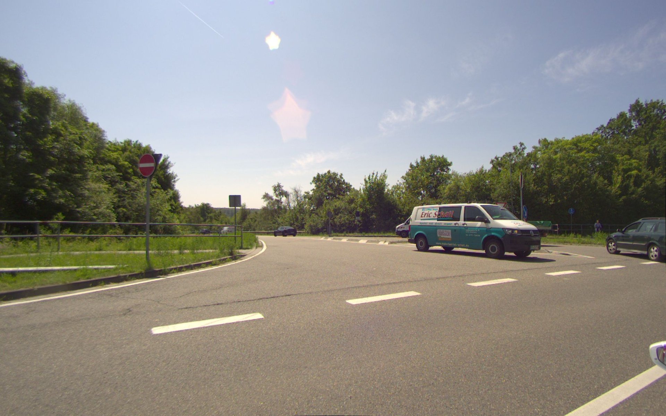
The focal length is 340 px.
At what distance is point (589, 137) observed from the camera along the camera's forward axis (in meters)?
39.2

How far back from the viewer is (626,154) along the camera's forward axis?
4056 centimetres

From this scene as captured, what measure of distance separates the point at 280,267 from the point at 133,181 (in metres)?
26.9

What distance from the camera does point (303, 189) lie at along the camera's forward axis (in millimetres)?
56462

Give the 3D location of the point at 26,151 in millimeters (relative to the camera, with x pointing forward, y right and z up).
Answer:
(20191, -18266, 3373)

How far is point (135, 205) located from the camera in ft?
100

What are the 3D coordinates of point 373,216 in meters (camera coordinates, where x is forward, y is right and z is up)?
(42.61, 4.67, -0.71)

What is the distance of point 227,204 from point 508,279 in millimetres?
13762

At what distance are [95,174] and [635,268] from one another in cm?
3008

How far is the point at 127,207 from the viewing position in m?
28.8

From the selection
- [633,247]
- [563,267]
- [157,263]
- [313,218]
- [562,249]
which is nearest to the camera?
[157,263]

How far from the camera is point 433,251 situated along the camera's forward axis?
13.0m

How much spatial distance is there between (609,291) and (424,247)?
28.6 feet

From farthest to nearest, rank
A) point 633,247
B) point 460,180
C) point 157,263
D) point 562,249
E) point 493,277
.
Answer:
point 460,180 → point 562,249 → point 633,247 → point 157,263 → point 493,277

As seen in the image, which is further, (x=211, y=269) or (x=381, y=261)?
(x=381, y=261)

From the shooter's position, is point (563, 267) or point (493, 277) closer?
point (493, 277)

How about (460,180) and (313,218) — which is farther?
(313,218)

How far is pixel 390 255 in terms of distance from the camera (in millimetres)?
11590

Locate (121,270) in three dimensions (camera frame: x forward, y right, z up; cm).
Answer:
(755, -473, -127)

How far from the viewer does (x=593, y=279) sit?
769 centimetres

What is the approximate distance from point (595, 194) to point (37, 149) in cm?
4643

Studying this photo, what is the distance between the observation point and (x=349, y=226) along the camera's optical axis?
43611 millimetres

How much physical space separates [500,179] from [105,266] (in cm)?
3645
